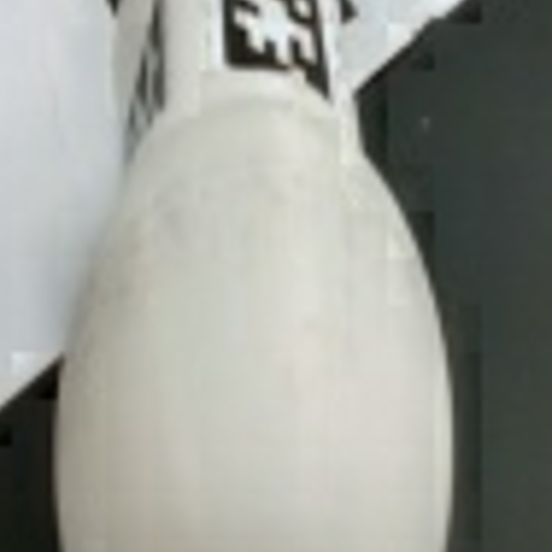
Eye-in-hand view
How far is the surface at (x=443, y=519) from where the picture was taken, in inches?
Roughly 5.1 in.

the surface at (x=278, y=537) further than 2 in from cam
yes

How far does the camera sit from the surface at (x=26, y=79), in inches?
Roughly 8.4 in.

